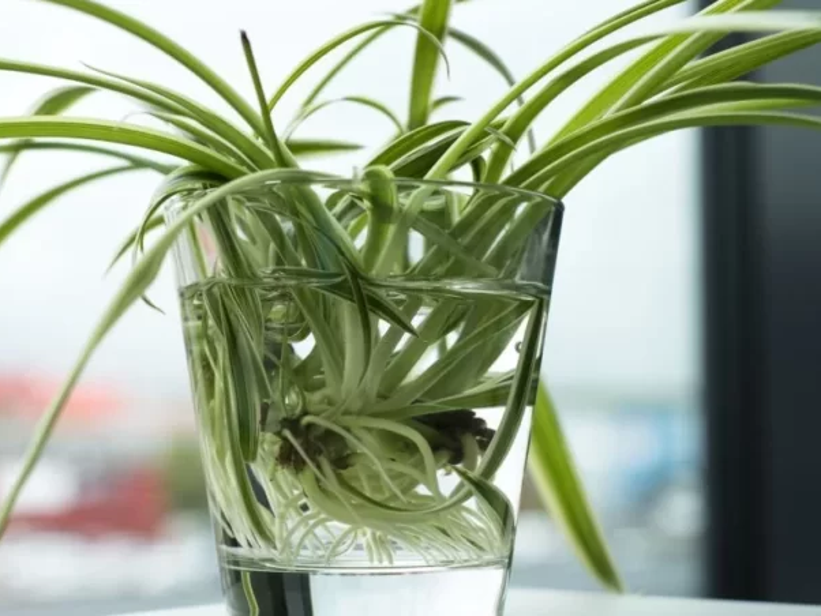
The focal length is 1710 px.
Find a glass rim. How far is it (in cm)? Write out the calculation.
Position in the image: (394, 181)
Endpoints: (168, 203), (561, 201)
Size in the image = √((561 − 168)² + (203 − 201)²) = 393 px
Physical size ≈ 8.6 cm
Distance from the camera = focal length × physical size ÷ size in the image = 1710 × 8.6 ÷ 393 = 37.4 cm
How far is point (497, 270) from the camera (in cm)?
38.1
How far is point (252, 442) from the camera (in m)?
0.37
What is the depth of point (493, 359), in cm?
38.3
